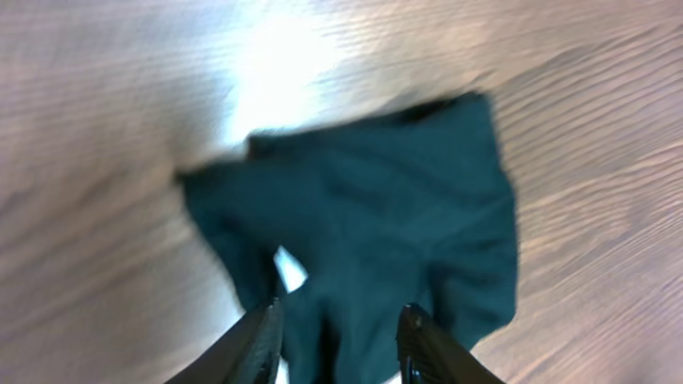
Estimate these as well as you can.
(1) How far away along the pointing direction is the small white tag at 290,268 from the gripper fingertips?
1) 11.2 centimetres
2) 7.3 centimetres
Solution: 1
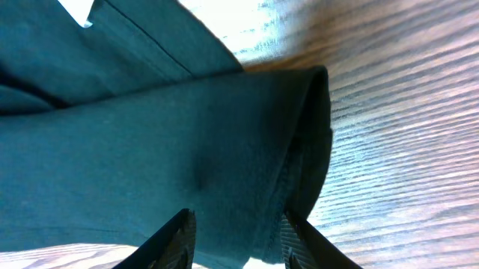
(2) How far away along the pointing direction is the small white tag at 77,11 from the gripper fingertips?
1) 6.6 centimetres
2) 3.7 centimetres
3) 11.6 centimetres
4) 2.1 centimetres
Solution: 2
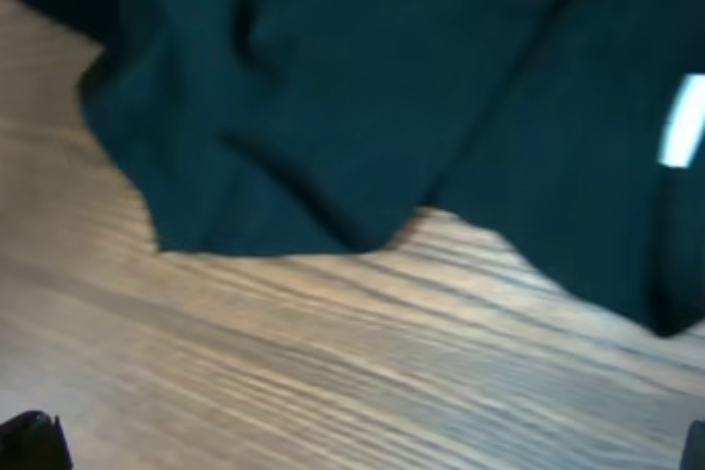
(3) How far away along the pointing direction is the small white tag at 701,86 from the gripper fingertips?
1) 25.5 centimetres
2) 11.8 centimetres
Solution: 2
